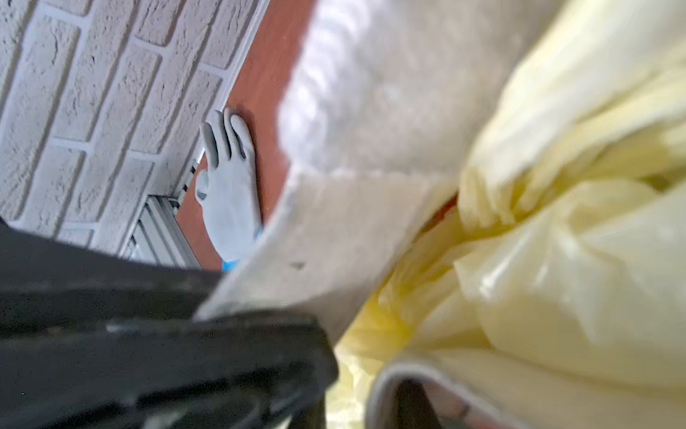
<question>Not the pixel distance, the real one: how far is point [216, 210] from point [417, 378]? Measure in millimeters. Leave out the unit.</question>
<answer>438</answer>
<question>dist point [240, 11] to point [49, 6]? Measure in millimeters. Leave out the unit.</question>
<answer>221</answer>
<question>Range to point [240, 11]? Measure in millimeters. Leave out the unit.</question>
<answer>557</answer>
<question>What's the camera depth reading for point [229, 203]? Measure in millimeters. Leave out the unit.</question>
<answer>477</answer>
<question>Looking at this photo, what's the depth of point [417, 378]? Measure in millimeters. Leave out the unit.</question>
<answer>88</answer>
